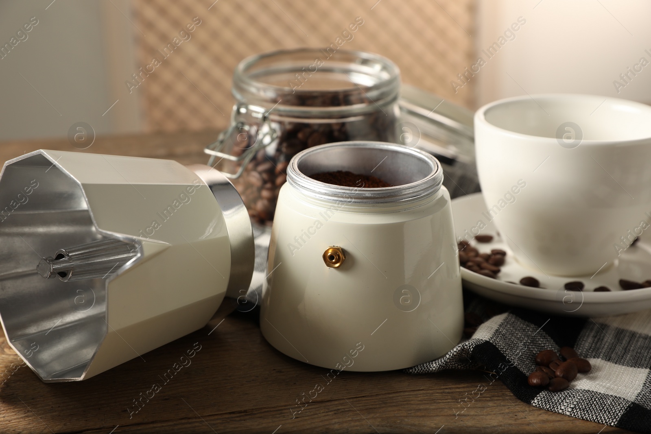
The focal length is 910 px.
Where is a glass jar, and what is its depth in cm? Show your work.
Location: (301, 114)
Edge pixels: (211, 165), (390, 61)
Size in the image = sqrt((390 - 211)^2 + (165 - 61)^2) = 207 px
Physical size ≈ 10.9 cm
Distance from the camera = focal length * physical size / size in the image = 910 * 10.9 / 207 = 47.9 cm
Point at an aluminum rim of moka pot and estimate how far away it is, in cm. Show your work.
Location: (370, 161)
Edge pixels: (287, 169), (442, 174)
Size in the image = sqrt((442 - 287)^2 + (174 - 169)^2) = 155 px
Physical size ≈ 6.9 cm
Distance from the camera = focal length * physical size / size in the image = 910 * 6.9 / 155 = 40.5 cm
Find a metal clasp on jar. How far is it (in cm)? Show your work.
Location: (245, 128)
Edge pixels: (211, 166), (270, 111)
Size in the image = sqrt((270 - 211)^2 + (166 - 111)^2) = 81 px
Physical size ≈ 4.2 cm
Distance from the camera = focal length * physical size / size in the image = 910 * 4.2 / 81 = 47.2 cm
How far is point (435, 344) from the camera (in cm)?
38.7
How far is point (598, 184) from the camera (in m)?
0.407
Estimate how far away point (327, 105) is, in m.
0.467
